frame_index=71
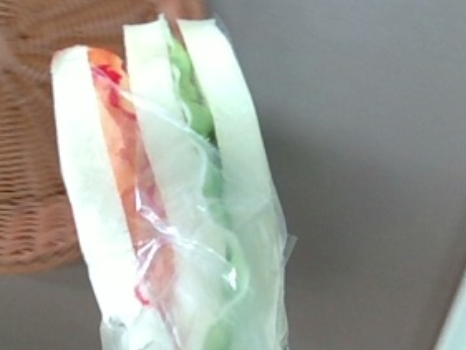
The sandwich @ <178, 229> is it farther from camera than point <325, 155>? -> no
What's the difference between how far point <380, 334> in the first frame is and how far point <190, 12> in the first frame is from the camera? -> approx. 95 mm
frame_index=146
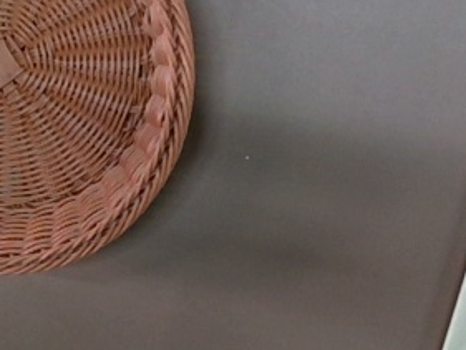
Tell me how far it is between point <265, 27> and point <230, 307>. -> approx. 213 mm
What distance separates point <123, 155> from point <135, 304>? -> approx. 122 mm
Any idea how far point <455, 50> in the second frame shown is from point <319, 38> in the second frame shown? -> approx. 94 mm
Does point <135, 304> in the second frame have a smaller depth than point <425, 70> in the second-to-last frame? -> no
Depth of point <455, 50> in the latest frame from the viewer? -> approx. 437 mm
